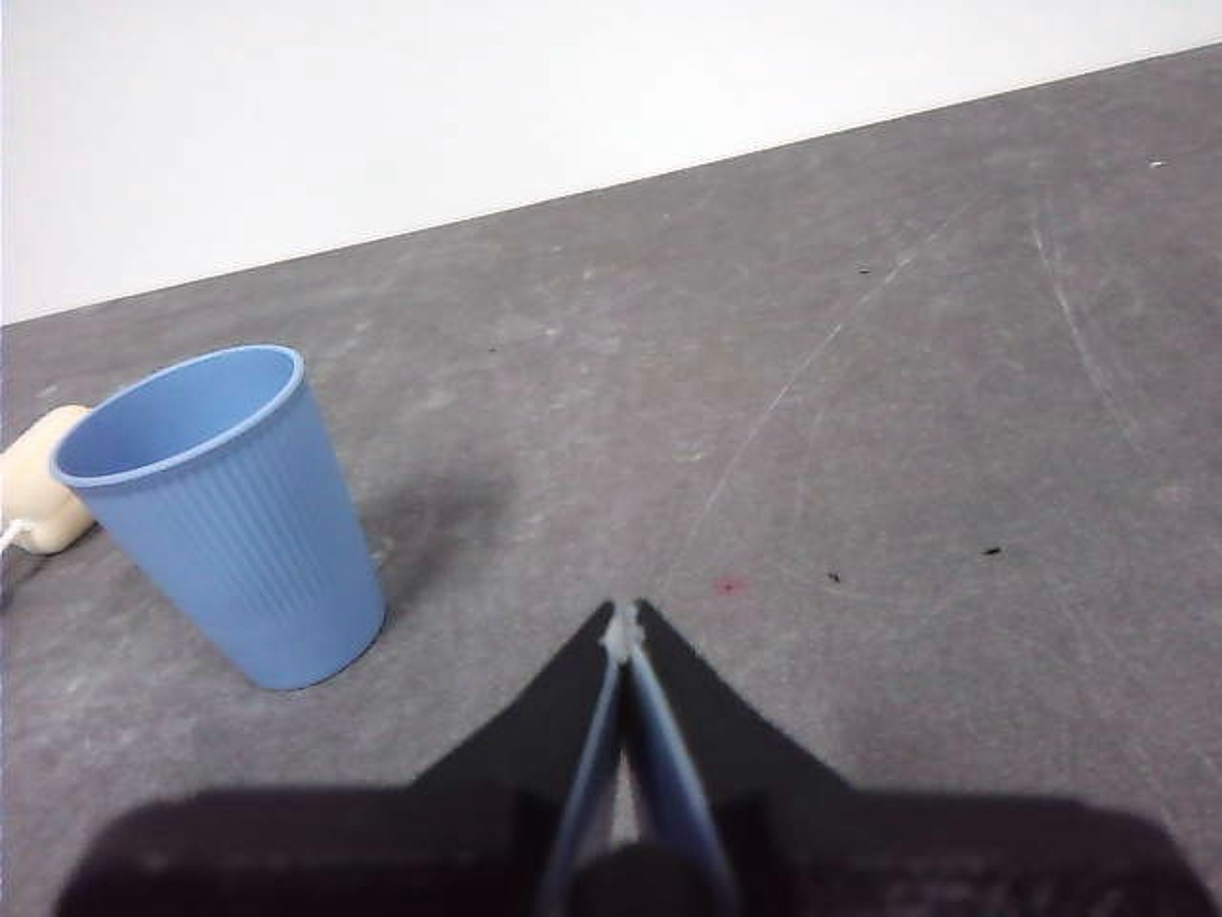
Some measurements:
I need the length of the cup. Measure in centimeters. 11.9
